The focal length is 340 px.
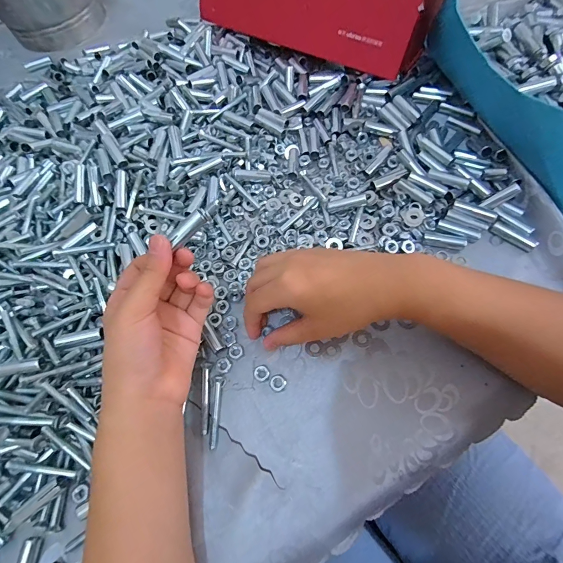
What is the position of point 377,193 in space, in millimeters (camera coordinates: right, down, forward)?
(98, -90, 351)

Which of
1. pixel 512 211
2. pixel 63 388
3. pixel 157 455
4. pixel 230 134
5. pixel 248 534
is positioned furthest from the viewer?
pixel 230 134

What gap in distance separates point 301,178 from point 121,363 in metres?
0.26

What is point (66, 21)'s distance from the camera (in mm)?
549

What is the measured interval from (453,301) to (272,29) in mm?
419

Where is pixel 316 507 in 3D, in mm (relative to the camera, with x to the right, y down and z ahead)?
(26, 166, 252)

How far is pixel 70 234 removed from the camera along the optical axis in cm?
34.4

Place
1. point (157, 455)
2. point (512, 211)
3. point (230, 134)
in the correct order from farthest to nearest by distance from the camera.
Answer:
1. point (230, 134)
2. point (512, 211)
3. point (157, 455)

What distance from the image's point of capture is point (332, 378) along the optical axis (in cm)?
29.0

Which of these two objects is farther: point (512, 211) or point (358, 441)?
point (512, 211)

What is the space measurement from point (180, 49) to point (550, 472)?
1.28 metres

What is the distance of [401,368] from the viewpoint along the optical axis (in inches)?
11.37

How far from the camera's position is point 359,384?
0.29 meters

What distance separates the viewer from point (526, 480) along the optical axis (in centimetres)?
40.8

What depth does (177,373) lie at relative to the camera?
0.793 ft

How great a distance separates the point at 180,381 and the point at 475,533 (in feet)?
1.22

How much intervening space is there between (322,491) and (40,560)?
212 mm

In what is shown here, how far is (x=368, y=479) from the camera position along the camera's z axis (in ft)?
0.84

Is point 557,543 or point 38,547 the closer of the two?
point 38,547

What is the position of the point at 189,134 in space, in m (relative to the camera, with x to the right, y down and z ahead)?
(-0.102, -0.164, 0.384)

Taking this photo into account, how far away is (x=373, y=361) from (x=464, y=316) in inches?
3.47

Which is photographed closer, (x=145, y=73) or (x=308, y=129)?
(x=308, y=129)

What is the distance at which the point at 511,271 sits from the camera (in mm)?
321
